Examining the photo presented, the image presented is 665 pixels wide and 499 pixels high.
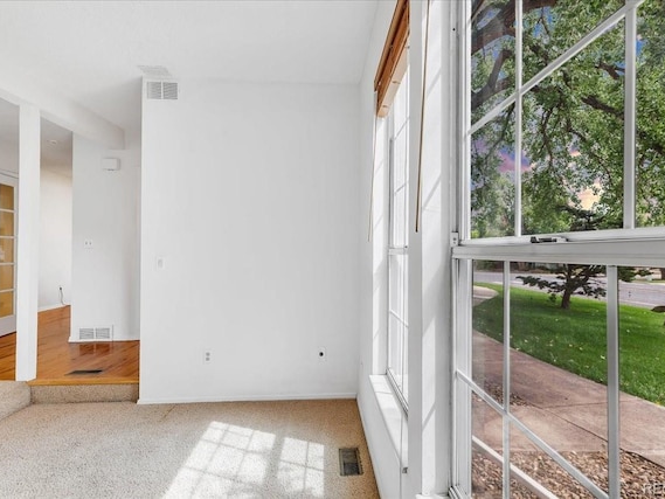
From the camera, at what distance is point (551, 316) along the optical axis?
2.37 ft

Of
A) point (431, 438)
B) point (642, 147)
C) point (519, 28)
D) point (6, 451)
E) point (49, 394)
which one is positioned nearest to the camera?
point (642, 147)

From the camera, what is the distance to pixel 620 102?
21.7 inches

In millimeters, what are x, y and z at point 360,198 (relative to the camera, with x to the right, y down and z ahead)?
(232, -420, 3093)

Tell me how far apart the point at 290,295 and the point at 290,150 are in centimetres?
122

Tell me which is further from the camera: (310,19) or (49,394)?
(49,394)

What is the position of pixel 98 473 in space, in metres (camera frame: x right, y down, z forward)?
(-1.30, 1.25, 2.17)

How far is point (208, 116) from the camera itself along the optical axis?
10.4ft

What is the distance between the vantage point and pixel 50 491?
2.03 m

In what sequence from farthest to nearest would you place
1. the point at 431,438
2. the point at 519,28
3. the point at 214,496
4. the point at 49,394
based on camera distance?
the point at 49,394, the point at 214,496, the point at 431,438, the point at 519,28

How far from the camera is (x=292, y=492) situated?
1982 millimetres

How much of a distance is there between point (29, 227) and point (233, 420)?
7.29ft

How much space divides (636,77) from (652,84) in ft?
0.10

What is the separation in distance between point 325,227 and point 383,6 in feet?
5.53

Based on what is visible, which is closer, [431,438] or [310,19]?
[431,438]

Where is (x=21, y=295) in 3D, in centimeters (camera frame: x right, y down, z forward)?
(-243, 36, 307)

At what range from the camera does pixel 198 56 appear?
110 inches

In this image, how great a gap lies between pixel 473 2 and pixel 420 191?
547 mm

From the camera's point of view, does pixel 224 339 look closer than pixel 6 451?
No

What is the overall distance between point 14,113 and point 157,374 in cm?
291

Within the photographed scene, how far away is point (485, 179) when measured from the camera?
1006 mm

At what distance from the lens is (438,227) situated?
1.16 m

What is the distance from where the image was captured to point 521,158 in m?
0.83
